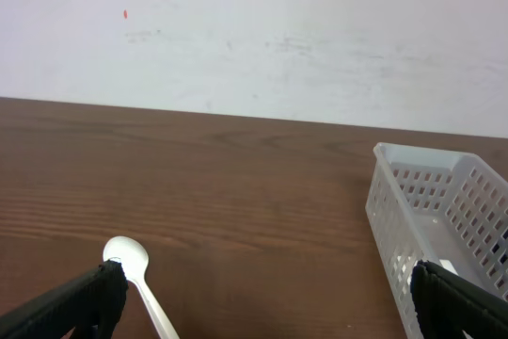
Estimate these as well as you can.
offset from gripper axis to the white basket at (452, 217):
9.0 in right, 5.7 in down
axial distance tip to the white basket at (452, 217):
9.4 in
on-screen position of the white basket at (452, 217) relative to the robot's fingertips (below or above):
above
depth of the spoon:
11.9 in
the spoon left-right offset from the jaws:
5.5 in left
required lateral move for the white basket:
right
